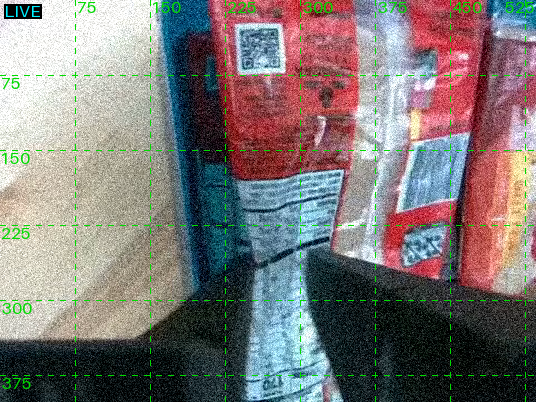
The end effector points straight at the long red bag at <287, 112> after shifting 4 mm to the right and 44 mm up.
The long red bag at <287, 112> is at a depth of 116 mm.
